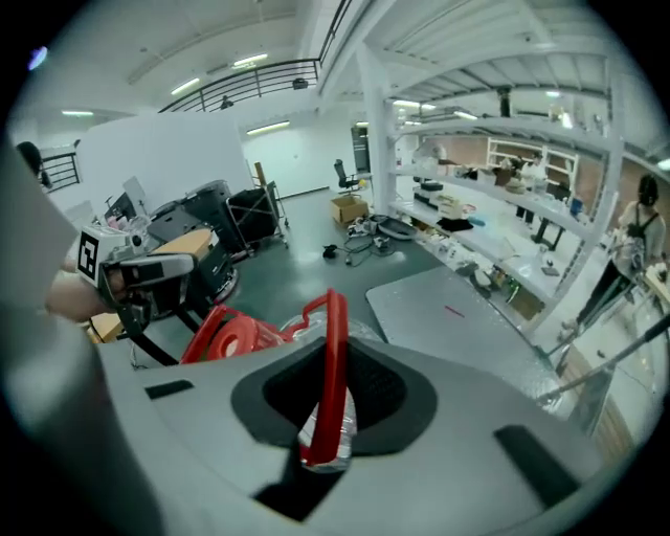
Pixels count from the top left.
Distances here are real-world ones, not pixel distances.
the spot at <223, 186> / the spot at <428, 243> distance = 264.9 centimeters
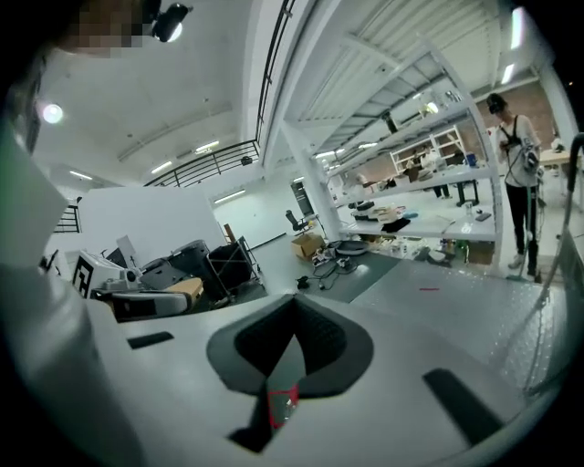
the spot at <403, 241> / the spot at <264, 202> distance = 509.7 centimeters
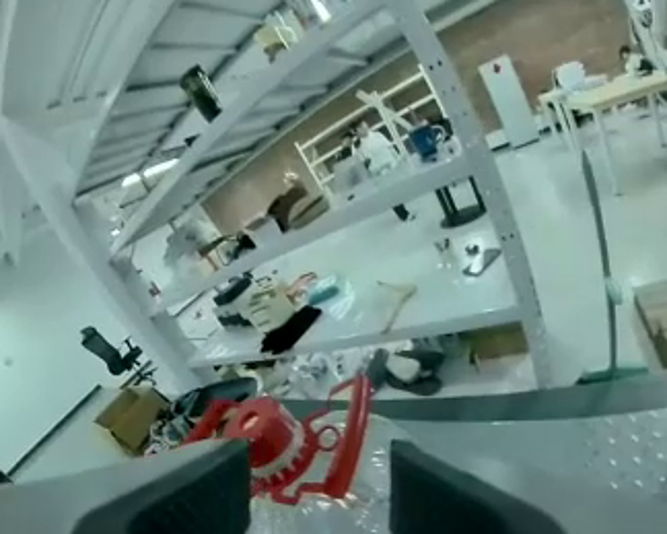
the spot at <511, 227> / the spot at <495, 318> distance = 26.9 centimeters
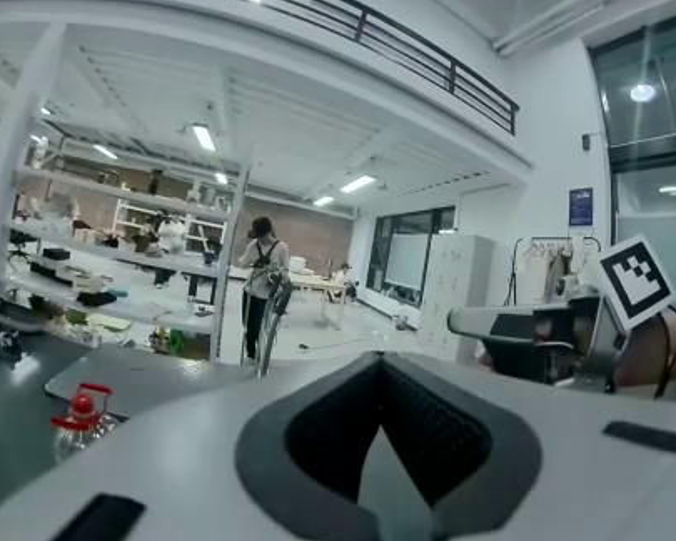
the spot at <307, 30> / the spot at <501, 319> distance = 234.7 centimeters
